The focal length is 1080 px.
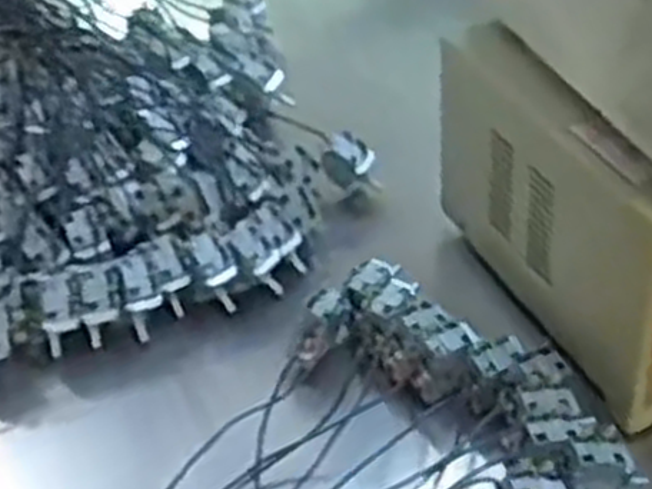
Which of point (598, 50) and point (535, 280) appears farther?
point (535, 280)

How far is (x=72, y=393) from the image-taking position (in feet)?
2.470

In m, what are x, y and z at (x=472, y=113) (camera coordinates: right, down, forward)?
(0.101, -0.090, 0.740)

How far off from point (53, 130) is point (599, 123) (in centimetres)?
46.7

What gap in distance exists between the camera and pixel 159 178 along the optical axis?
84.7 centimetres

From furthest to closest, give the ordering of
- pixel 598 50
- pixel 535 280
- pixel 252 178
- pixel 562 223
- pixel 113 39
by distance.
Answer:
pixel 113 39 → pixel 252 178 → pixel 535 280 → pixel 562 223 → pixel 598 50

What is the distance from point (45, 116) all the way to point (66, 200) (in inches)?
4.42

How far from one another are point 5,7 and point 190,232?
30.3 centimetres

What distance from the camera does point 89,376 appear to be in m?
0.767

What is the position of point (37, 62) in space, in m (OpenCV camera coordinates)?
(-0.239, -0.154, 0.941)

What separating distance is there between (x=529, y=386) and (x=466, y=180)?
0.604 feet

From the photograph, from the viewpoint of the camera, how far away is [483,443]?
68.7 centimetres

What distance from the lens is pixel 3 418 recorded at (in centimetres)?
74.2

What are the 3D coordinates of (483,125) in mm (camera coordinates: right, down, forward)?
(108, -81, 730)

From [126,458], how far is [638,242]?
36.0cm

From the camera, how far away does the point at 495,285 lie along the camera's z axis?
0.804 m

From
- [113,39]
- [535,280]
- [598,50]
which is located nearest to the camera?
[598,50]

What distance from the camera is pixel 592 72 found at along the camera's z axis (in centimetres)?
62.6

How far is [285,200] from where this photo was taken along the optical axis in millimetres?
811

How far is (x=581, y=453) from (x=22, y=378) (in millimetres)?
381

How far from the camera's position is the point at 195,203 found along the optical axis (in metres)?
0.823

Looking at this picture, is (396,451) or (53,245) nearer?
(396,451)
